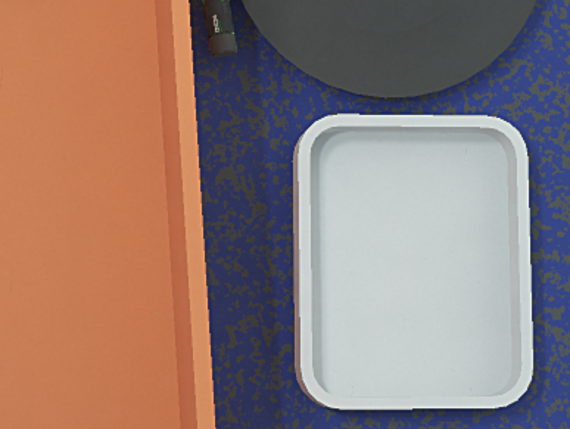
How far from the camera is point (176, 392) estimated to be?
33.06 inches

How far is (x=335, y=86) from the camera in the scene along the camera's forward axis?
0.855m

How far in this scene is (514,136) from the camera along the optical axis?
86.1cm

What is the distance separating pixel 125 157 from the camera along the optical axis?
849mm

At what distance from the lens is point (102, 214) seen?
0.844 m

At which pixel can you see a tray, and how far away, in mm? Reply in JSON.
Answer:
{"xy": [411, 263], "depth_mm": 864}

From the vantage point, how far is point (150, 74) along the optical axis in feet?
2.808

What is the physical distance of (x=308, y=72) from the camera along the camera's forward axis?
85.4 cm

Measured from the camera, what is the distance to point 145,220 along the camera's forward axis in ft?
2.779

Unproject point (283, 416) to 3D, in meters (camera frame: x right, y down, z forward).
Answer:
(-0.001, 0.109, 0.849)
